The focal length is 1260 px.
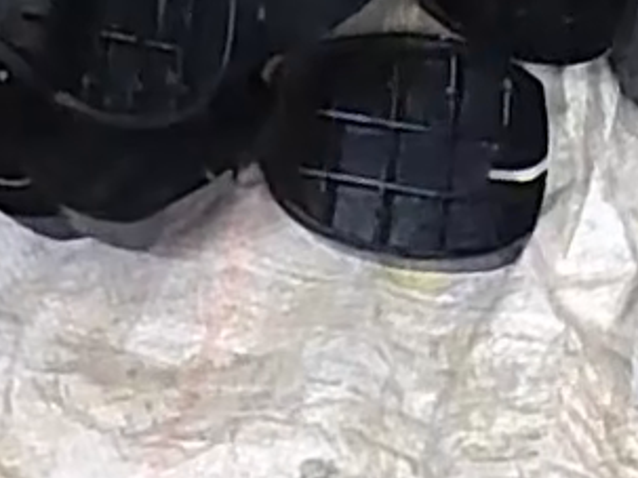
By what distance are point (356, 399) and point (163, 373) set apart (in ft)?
0.241

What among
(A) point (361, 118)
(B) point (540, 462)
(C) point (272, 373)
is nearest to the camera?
(B) point (540, 462)

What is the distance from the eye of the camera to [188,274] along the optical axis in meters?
0.492

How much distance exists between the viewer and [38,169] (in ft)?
1.637

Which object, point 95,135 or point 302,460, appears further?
point 95,135

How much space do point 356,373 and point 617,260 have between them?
10.7 centimetres

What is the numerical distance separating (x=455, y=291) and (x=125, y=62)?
15.4 centimetres

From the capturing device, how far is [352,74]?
508 millimetres

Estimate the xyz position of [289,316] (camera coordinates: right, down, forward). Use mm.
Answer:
(-11, 30, 478)

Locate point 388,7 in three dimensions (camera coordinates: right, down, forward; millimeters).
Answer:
(29, -95, 516)

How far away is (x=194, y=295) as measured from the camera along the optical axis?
0.485 metres

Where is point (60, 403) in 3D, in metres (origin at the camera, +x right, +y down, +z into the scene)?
(-0.091, 0.058, 0.448)

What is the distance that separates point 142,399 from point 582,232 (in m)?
0.172

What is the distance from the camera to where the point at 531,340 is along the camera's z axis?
431 millimetres

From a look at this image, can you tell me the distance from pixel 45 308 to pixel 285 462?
12.3 cm

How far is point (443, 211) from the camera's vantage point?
48.5cm

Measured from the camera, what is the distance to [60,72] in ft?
1.633

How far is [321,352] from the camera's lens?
461 millimetres

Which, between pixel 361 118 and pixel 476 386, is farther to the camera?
pixel 361 118

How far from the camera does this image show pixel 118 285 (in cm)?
49.7

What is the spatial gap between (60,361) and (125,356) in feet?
0.076

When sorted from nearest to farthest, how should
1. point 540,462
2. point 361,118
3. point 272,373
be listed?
point 540,462, point 272,373, point 361,118
